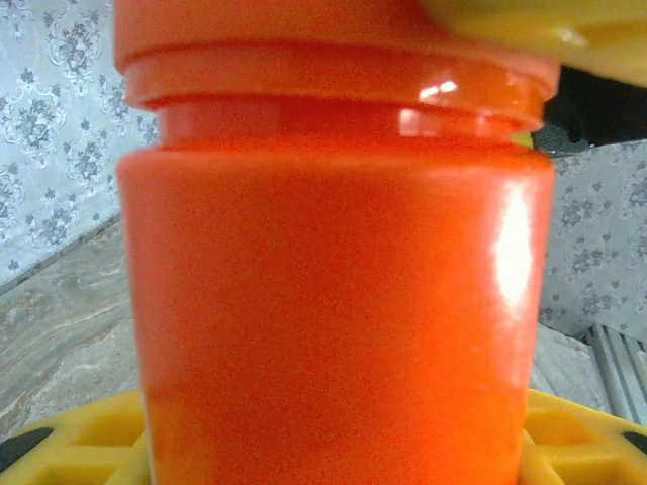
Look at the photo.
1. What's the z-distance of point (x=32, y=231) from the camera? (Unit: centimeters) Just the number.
44
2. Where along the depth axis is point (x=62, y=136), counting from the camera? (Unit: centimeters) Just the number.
42
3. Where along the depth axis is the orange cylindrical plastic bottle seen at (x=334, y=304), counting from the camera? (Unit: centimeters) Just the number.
4
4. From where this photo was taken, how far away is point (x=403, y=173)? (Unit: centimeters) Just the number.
4
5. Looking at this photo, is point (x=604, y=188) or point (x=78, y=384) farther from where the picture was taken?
point (x=604, y=188)
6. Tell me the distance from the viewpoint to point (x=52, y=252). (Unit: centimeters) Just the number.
48
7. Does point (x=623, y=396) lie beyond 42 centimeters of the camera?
yes
